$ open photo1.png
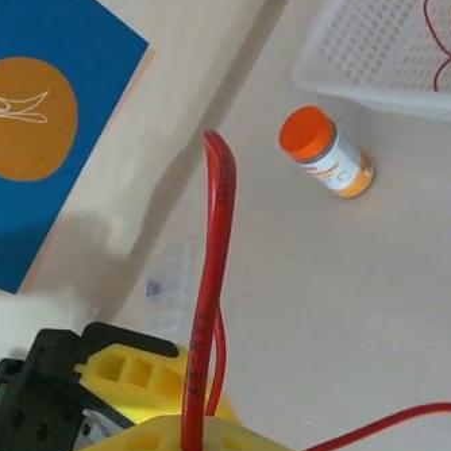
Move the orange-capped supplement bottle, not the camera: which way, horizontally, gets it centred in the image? Left
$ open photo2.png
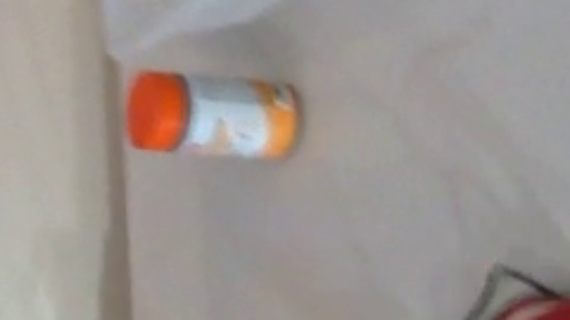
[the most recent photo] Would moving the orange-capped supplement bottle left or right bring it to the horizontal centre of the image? Right
